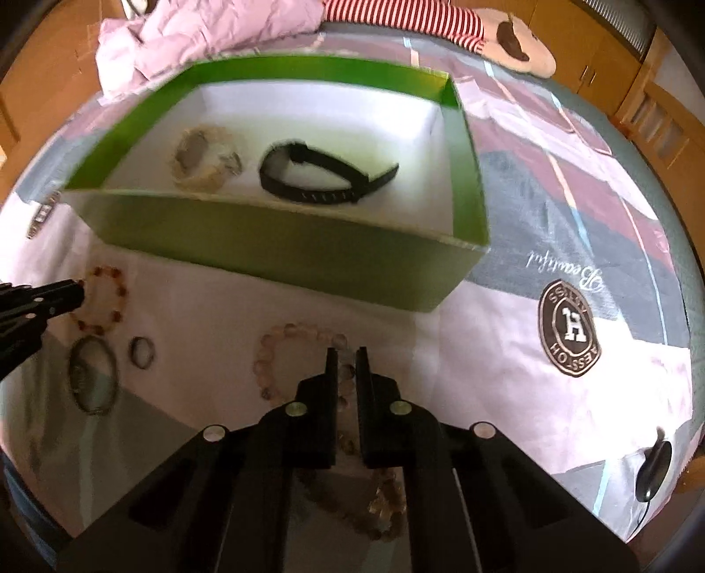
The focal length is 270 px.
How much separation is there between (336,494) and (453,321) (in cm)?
12.2

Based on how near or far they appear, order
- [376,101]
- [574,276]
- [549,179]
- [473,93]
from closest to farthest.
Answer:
1. [574,276]
2. [376,101]
3. [549,179]
4. [473,93]

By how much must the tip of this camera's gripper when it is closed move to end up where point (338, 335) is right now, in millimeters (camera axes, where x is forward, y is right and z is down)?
(20, -7, -10)

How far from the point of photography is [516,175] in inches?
8.21

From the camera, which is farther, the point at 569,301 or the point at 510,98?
the point at 510,98

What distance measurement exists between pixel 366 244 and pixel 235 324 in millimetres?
92

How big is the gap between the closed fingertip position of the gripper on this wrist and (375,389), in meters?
0.042

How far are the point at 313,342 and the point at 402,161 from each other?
0.168 meters

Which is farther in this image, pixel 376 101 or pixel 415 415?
pixel 376 101

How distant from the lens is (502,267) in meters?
0.179

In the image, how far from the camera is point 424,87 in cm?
19.5

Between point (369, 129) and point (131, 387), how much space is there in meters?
0.292

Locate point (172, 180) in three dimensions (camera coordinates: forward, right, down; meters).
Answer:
(0.191, -0.157, -0.096)

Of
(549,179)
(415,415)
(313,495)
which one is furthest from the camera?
(549,179)

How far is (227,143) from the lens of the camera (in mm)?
185

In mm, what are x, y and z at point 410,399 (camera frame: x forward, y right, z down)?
(137, 34, 62)

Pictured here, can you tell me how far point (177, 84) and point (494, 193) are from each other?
0.336 meters

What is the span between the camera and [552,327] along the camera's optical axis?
16.1cm

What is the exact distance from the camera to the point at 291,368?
14.0 cm

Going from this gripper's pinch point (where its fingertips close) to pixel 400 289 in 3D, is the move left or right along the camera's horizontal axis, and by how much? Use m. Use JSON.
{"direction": "right", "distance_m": 0.025}

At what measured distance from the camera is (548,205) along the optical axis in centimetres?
18.9

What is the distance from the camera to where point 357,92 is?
214mm

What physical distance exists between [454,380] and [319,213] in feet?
0.388

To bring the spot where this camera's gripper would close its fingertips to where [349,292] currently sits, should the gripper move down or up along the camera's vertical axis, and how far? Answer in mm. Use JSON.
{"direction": "up", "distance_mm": 34}

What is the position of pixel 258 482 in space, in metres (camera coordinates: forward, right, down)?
(0.047, -0.020, 0.044)

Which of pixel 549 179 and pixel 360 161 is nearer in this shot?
pixel 360 161

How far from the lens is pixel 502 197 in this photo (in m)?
0.211
